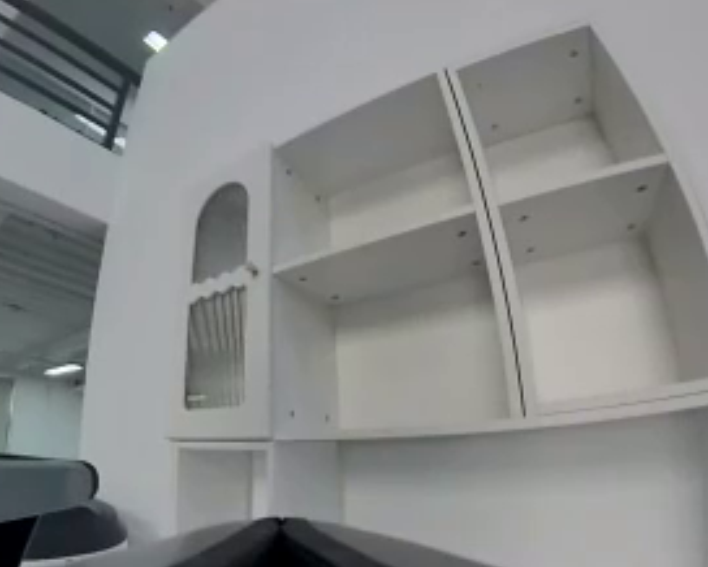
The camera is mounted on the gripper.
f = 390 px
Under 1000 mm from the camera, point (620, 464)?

Yes.

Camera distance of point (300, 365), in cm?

77.5 cm.

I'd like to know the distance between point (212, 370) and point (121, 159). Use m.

1.855 m.

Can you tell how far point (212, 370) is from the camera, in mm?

764 mm.

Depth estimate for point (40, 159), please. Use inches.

61.3 in.

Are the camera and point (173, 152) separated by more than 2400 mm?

No.

